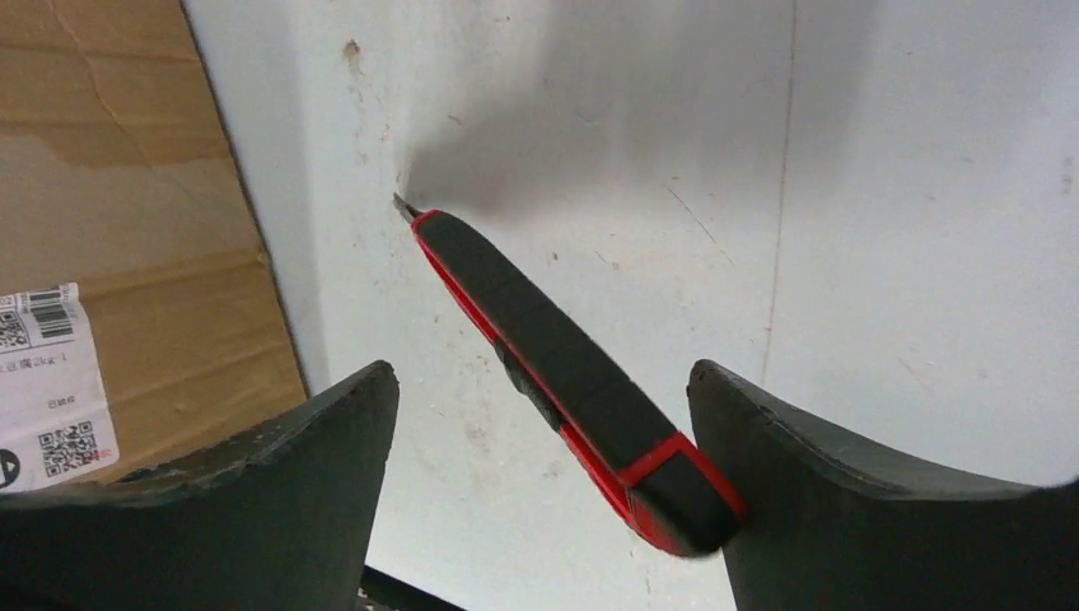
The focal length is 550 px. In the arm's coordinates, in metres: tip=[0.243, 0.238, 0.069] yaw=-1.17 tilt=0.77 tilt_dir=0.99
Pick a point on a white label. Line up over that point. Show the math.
White label: at (57, 435)
Going straight down, the gripper lands at: (624, 314)
Offset right in the picture: about -0.175 m
Offset up in the picture: about -0.040 m
Picture right, in the arm's axes = (cos(yaw), sin(yaw)) = (cos(-1.17), sin(-1.17)) = (0.390, -0.921)
Picture up, in the arm's axes = (-sin(yaw), cos(yaw)) = (0.921, 0.390)
Move = offset right * picture right + offset up * picture up = -0.175 * (0.390, -0.921) + (-0.040) * (0.921, 0.390) = (-0.105, 0.146) m
Target = tip + move = (0.243, 0.238) + (-0.105, 0.146) = (0.138, 0.384) m
Length of the move = sqrt((-0.105)^2 + 0.146^2) = 0.180 m
Lined up already (within 0.02 m)? 0.180 >= 0.02, so no
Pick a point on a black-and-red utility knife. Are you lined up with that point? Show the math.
Black-and-red utility knife: at (672, 497)
Going straight down, the gripper lands at: (624, 314)
Offset right in the picture: about 0.047 m
Offset up in the picture: about -0.002 m
Picture right, in the arm's axes = (cos(yaw), sin(yaw)) = (cos(-1.17), sin(-1.17)) = (0.390, -0.921)
Picture up, in the arm's axes = (-sin(yaw), cos(yaw)) = (0.921, 0.390)
Move = offset right * picture right + offset up * picture up = 0.047 * (0.390, -0.921) + (-0.002) * (0.921, 0.390) = (0.016, -0.044) m
Target = tip + move = (0.243, 0.238) + (0.016, -0.044) = (0.259, 0.194) m
Length of the move = sqrt(0.016^2 + (-0.044)^2) = 0.047 m
Lined up (within 0.02 m)? 0.047 >= 0.02, so no
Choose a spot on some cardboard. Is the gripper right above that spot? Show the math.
Cardboard: at (129, 223)
Going straight down, the gripper lands at: (624, 314)
Offset right in the picture: about -0.192 m
Offset up in the picture: about 0.032 m
Picture right, in the arm's axes = (cos(yaw), sin(yaw)) = (cos(-1.17), sin(-1.17)) = (0.390, -0.921)
Picture up, in the arm's axes = (-sin(yaw), cos(yaw)) = (0.921, 0.390)
Move = offset right * picture right + offset up * picture up = -0.192 * (0.390, -0.921) + 0.032 * (0.921, 0.390) = (-0.045, 0.189) m
Target = tip + move = (0.243, 0.238) + (-0.045, 0.189) = (0.198, 0.427) m
Length of the move = sqrt((-0.045)^2 + 0.189^2) = 0.194 m
Lined up (within 0.02 m)? 0.194 >= 0.02, so no
